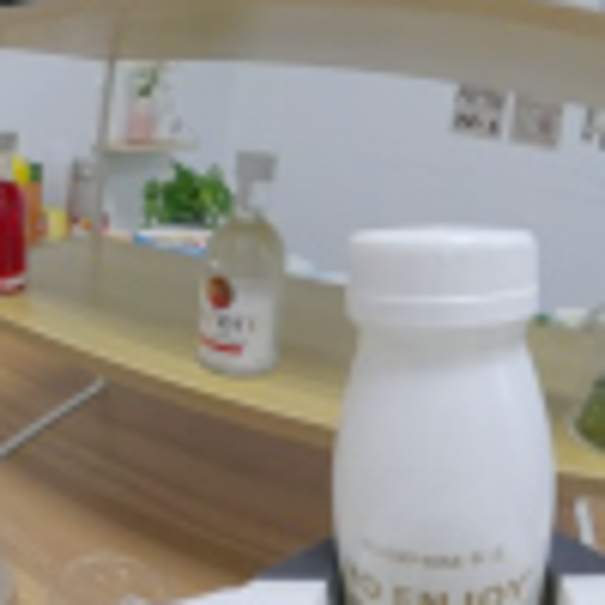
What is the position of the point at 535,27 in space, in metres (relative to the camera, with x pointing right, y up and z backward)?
(0.072, 0.091, -0.144)

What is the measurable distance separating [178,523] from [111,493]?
0.208ft

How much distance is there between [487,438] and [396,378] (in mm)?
18

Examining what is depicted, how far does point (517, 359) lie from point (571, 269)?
2.013 m

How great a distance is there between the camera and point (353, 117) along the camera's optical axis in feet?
6.503

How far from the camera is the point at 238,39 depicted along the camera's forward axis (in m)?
0.272

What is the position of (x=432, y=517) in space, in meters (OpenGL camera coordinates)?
(0.020, -0.036, -0.081)

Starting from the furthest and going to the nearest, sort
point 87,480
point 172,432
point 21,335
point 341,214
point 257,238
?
point 341,214
point 172,432
point 87,480
point 21,335
point 257,238

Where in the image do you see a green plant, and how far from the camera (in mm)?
[190, 196], 1490 mm

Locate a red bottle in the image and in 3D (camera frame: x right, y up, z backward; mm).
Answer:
[3, 232], at (-190, 39, -287)

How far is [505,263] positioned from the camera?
7.8 centimetres

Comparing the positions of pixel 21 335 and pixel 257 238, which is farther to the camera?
pixel 21 335

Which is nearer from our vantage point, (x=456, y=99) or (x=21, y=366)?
(x=21, y=366)

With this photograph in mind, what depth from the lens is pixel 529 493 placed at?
82 mm

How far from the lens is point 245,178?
0.224 meters

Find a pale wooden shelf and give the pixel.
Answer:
(359, 27)

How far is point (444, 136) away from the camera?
187.6 cm

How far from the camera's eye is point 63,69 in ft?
3.990

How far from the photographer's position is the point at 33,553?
0.972ft

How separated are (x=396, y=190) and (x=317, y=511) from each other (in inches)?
69.11
